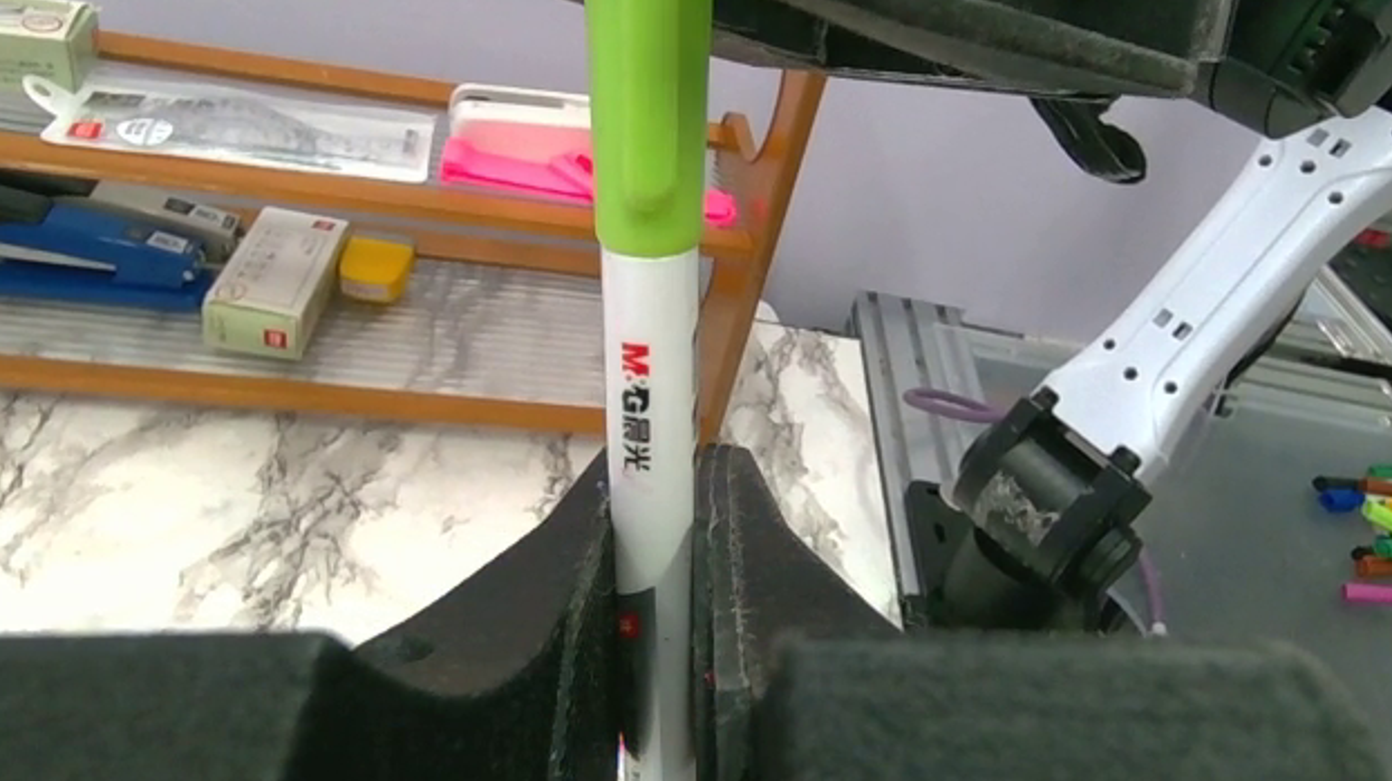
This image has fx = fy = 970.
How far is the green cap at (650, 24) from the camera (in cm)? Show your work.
Physical size ≈ 1.1 cm
Edge pixels: (588, 28), (711, 22)
Size in pixels = sqrt((711 - 588)^2 + (28 - 22)^2) = 123 px
Distance = focal length * physical size / size in pixels = 970 * 1.1 / 123 = 8.7 cm
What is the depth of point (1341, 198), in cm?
42.9
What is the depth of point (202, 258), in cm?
59.1
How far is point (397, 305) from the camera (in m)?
0.648
